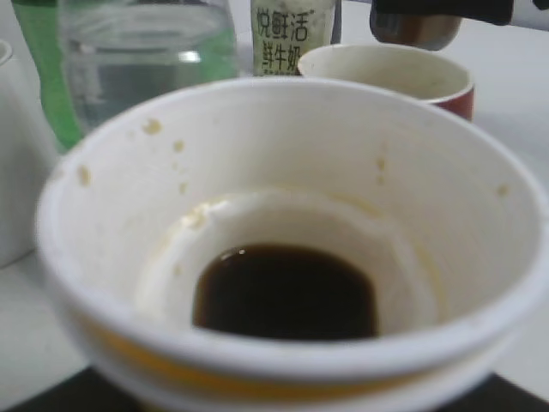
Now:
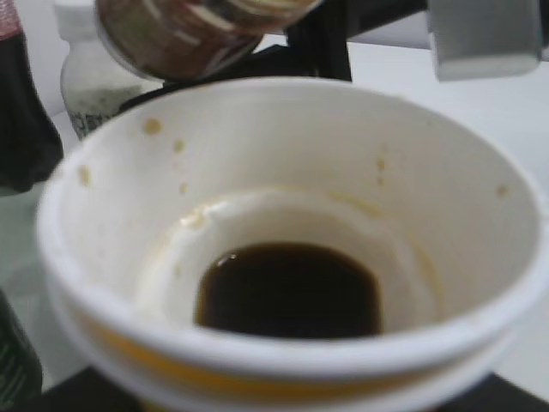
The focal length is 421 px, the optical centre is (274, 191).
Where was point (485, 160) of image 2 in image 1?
moved
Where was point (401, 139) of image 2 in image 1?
moved
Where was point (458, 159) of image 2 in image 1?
moved
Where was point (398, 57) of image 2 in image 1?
[530, 38]
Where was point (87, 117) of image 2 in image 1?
[274, 15]
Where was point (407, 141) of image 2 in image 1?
moved
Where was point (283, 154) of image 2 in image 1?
moved
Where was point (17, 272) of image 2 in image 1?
hidden
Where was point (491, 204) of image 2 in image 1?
moved
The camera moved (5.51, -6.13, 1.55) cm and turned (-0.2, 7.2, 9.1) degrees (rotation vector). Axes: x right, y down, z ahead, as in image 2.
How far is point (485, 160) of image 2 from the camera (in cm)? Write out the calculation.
Same point in image 1: it moved, so can't triangulate
Depth by eye ≈ 7.7 cm
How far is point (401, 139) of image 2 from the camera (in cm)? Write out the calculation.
Same point in image 1: it moved, so can't triangulate
Depth by eye ≈ 8.9 cm
